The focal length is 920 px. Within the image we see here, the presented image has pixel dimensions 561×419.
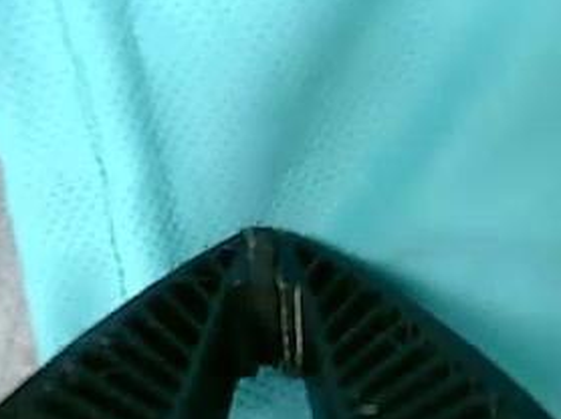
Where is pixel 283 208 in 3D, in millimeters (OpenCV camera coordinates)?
(0, 0, 123)

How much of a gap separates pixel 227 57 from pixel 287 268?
28mm

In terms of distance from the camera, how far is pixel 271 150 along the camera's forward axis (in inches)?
4.71

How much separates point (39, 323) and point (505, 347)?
0.208ft

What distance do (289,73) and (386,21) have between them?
0.046 ft

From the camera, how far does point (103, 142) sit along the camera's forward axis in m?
0.117

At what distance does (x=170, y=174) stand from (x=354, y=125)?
0.97 inches

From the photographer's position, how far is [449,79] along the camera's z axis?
11.6cm

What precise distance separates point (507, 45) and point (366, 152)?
0.075ft

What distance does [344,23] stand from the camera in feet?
0.368

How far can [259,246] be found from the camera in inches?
4.77

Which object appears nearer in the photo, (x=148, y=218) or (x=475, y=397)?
(x=475, y=397)

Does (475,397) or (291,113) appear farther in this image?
(291,113)

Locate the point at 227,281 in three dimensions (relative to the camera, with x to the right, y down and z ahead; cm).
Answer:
(-0.7, 0.9, 11.5)

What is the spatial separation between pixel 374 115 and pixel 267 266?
0.078 ft

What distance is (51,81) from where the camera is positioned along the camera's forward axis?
11.5cm

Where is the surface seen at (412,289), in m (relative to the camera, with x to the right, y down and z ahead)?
(0.018, 0.011, 0.125)

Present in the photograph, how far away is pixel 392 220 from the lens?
12.3 centimetres

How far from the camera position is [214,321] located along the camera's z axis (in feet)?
0.362

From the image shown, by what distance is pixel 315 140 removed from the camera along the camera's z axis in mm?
120
